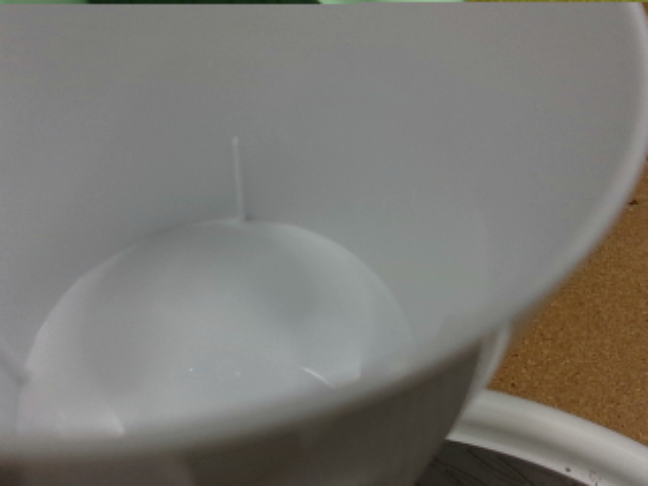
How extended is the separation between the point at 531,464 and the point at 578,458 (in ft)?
0.044

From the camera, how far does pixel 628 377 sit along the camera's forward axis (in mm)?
409

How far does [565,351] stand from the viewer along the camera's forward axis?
423 mm

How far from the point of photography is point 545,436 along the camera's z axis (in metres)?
0.187

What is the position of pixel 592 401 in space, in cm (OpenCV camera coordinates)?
(16.4, 10.1, 39.7)

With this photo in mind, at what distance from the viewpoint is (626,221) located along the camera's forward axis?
0.509 m

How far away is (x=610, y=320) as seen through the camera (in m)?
0.440

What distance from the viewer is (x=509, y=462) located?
18.8 centimetres

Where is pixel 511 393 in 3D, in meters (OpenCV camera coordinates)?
(0.114, 0.098, 0.401)

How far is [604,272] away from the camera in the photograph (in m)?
0.472

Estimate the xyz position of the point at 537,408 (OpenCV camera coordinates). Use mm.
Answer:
(62, 50, 190)

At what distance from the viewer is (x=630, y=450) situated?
18.0 cm

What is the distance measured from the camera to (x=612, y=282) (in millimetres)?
465

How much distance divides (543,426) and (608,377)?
252 mm
